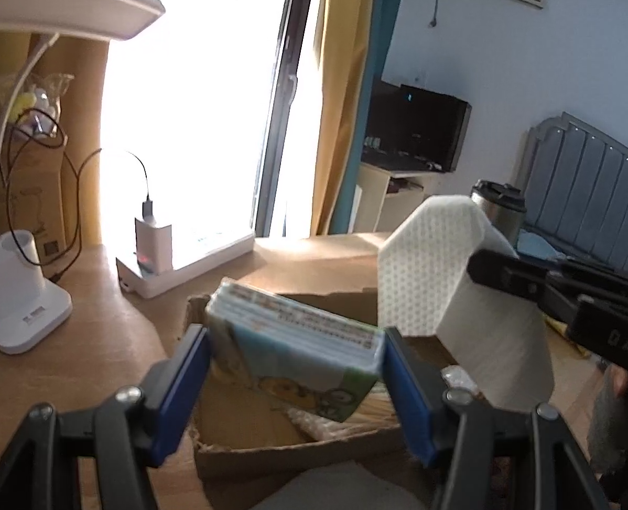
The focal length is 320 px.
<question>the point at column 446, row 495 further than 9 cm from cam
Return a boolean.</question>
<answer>False</answer>
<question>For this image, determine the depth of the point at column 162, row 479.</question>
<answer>The camera is 15.7 cm from the point at column 162, row 479.</answer>
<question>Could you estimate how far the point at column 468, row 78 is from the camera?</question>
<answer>I'd estimate 172.6 cm.</answer>
